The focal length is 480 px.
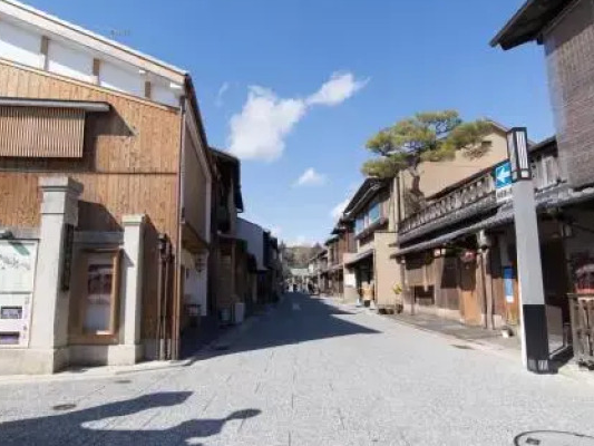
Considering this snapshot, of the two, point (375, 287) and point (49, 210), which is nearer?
point (49, 210)

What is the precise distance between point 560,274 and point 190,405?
1042 centimetres

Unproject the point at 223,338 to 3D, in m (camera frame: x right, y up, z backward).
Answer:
(-2.57, -4.04, -16.82)

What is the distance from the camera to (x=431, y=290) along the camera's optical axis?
2466 centimetres

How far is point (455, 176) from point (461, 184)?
831 cm

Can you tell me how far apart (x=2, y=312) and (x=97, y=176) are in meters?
3.68

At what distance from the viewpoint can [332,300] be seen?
5324 cm

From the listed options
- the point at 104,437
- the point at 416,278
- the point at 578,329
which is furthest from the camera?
the point at 416,278

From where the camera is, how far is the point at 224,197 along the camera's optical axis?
27.2m

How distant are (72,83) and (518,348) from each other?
44.1ft

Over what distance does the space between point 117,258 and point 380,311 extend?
20334 mm

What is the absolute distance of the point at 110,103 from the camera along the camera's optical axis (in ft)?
40.3

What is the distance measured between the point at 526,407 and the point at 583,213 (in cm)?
640

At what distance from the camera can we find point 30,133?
11879 millimetres

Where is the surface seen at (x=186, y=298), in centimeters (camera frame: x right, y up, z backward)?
(-403, -276, -1763)

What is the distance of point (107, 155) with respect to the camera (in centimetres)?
1208

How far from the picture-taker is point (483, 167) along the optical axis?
30.7 metres

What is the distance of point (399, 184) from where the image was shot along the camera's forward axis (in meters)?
30.7

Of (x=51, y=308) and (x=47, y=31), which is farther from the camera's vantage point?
(x=47, y=31)

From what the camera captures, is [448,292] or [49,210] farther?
[448,292]

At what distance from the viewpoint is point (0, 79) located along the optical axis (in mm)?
12168

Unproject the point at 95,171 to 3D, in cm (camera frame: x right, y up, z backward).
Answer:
(-498, 128, -1198)

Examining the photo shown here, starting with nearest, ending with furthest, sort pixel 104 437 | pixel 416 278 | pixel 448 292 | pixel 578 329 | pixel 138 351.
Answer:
pixel 104 437 → pixel 578 329 → pixel 138 351 → pixel 448 292 → pixel 416 278
